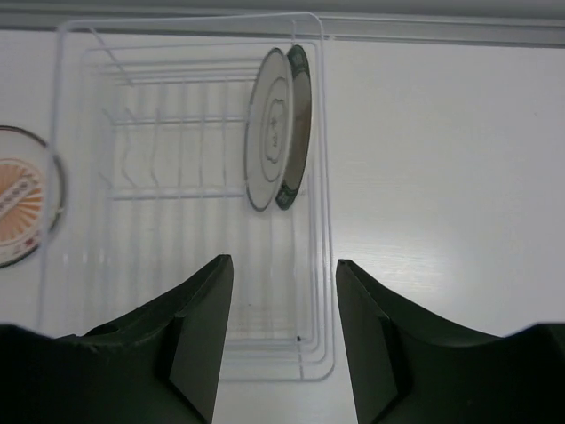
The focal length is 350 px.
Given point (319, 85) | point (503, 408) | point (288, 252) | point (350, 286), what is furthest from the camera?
point (319, 85)

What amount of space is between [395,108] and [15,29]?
1.913 ft

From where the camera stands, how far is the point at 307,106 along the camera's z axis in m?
0.323

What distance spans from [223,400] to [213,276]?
1.294 ft

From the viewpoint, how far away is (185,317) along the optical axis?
83mm

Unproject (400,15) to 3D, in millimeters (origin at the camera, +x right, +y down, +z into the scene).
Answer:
(179, -298, 526)

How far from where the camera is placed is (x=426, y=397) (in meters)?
0.061

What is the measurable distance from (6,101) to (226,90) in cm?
32.4

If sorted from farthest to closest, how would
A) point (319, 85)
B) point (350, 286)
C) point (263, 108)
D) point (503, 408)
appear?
1. point (319, 85)
2. point (263, 108)
3. point (350, 286)
4. point (503, 408)

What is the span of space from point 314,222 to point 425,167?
0.571 ft

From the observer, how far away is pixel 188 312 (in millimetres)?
87

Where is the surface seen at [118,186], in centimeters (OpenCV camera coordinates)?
(-23.0, -3.6, 49.4)

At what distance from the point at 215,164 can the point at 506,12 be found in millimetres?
497

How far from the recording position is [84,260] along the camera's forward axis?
47.8 cm

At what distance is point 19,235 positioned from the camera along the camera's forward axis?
48.1 cm

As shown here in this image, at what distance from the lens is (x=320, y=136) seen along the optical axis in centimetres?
49.6

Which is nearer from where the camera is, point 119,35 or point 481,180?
point 481,180

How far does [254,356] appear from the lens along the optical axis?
17.68 inches

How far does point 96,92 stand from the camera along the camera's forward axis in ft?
1.695

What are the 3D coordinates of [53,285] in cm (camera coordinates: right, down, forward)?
(-31.0, 10.0, 47.3)

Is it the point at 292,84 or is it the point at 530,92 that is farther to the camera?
the point at 530,92

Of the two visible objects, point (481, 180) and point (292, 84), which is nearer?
point (292, 84)

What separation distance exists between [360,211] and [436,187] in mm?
112
